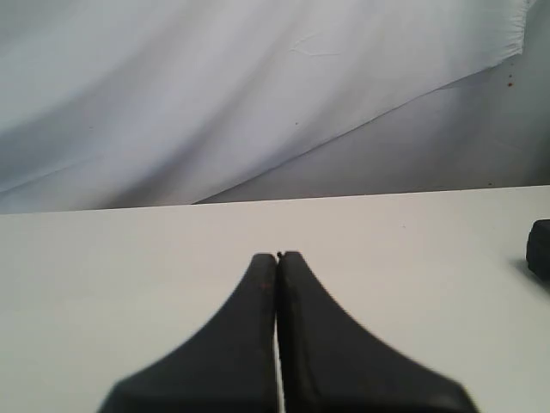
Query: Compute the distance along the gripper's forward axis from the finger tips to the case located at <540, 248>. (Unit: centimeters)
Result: 30.9
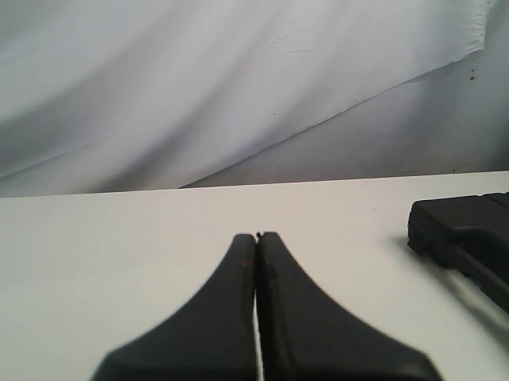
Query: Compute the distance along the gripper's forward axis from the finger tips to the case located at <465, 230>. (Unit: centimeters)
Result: 30.9
